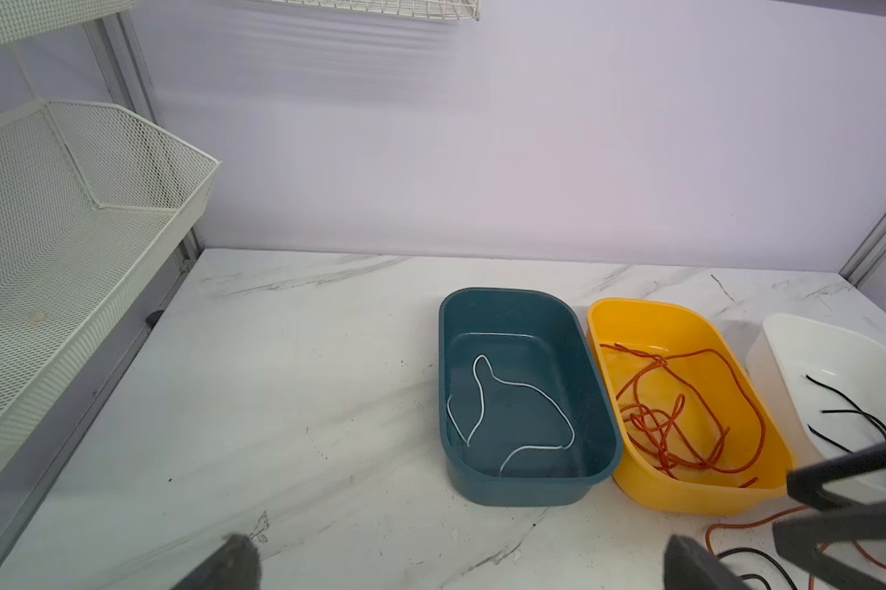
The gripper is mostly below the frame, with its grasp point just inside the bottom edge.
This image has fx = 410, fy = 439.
Prompt: Along the gripper's pointing direction, how far is the fingertip plane from the blue bin at pixel (x=510, y=326) (m)?
Response: 0.412 m

Prompt: Left/right offset of the blue bin at pixel (x=510, y=326) with respect to the end effector (m)?
Response: right: 0.063 m

